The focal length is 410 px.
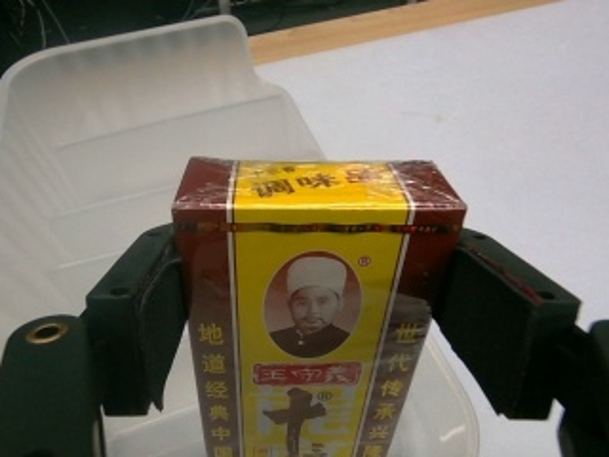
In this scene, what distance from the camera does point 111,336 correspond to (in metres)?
0.063

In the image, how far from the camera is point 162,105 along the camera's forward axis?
0.784 ft

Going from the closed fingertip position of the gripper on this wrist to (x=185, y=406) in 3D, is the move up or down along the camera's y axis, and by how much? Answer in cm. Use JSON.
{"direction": "down", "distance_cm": 7.1}

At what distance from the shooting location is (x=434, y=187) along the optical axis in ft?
0.276

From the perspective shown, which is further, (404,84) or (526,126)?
(404,84)

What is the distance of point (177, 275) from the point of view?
8.1cm

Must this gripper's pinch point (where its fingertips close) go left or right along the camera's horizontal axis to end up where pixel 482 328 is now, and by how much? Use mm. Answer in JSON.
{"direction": "right", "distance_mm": 32}

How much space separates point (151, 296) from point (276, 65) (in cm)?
32.8

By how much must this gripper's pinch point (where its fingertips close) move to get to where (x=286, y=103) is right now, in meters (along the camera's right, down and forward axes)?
(-0.010, -0.076, 0.114)

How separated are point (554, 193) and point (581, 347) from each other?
23.1 centimetres

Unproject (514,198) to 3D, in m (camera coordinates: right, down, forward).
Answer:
(0.128, -0.018, 0.263)

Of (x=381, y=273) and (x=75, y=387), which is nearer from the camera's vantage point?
(x=75, y=387)

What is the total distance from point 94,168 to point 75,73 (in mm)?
52

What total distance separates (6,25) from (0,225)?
1418mm

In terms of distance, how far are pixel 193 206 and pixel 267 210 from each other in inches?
0.53

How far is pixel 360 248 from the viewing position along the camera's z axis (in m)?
0.080

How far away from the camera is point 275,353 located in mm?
91

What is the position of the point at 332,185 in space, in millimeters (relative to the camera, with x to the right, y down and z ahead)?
(5, -8, 82)

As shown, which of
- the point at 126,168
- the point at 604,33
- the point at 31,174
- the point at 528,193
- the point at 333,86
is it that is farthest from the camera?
the point at 604,33

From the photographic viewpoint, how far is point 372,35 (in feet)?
1.387

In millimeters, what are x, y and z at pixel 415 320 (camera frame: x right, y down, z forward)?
(23, 20, 90)

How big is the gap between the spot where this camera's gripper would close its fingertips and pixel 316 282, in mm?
32

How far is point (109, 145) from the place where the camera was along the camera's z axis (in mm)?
209

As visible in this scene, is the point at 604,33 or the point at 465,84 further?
the point at 604,33

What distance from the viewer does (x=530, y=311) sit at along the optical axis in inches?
2.65

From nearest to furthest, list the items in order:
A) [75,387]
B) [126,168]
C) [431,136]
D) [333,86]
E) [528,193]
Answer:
[75,387] → [126,168] → [528,193] → [431,136] → [333,86]

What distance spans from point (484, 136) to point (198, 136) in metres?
0.200
